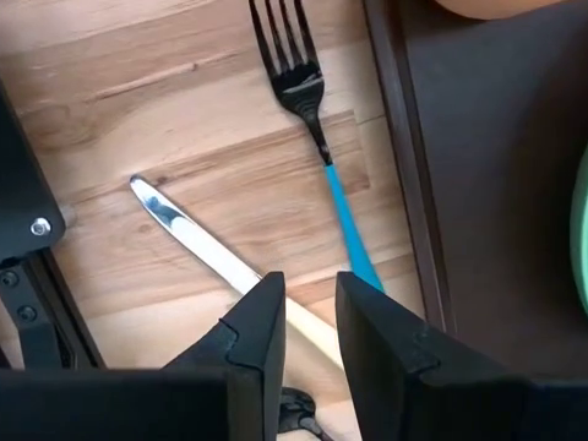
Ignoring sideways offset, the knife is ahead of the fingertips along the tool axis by 106 millimeters.
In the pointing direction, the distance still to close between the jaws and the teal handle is 109 millimeters.
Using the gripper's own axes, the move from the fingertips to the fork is 3 millimeters left, 61 millimeters up and 115 millimeters forward.
